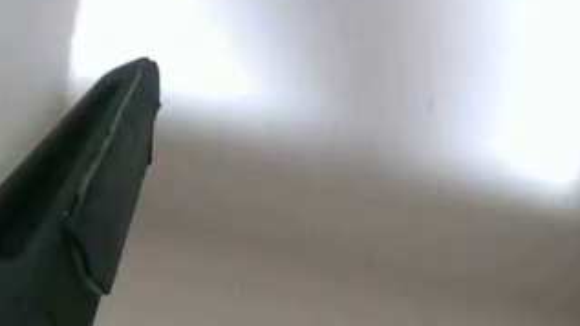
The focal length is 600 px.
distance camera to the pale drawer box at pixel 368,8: 33.3 cm
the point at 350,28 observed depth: 33.8 cm
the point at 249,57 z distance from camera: 34.8 cm
